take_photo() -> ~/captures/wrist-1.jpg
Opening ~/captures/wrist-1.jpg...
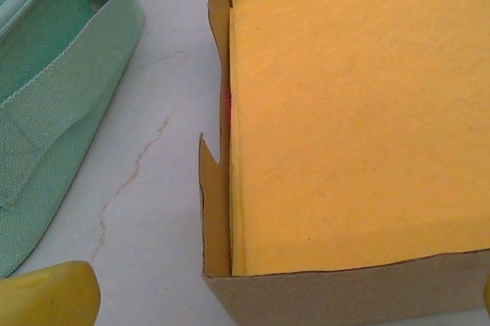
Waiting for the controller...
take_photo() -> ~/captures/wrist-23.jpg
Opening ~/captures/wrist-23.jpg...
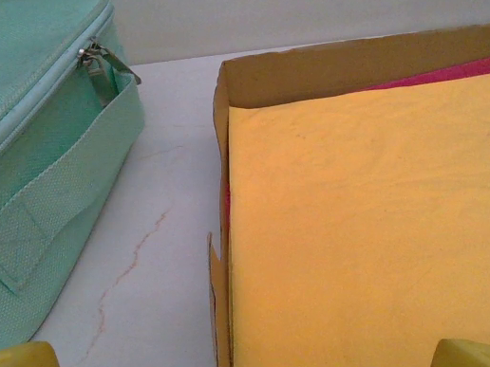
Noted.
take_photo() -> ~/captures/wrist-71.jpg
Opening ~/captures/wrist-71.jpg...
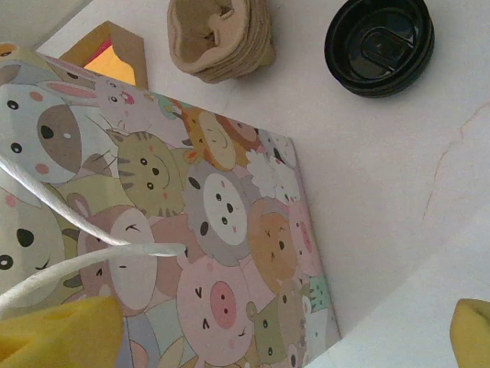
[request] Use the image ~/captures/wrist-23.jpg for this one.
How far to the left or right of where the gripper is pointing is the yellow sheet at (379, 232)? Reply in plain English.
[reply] Looks like 6.5 cm right.
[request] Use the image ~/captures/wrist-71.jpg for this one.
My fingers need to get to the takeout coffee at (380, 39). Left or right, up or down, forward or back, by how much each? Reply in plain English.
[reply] 8.2 cm right, 4.5 cm up and 27.1 cm forward in the gripper frame.
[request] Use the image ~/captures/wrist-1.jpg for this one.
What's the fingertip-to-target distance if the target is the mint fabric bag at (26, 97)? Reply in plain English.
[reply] Roughly 15.2 cm.
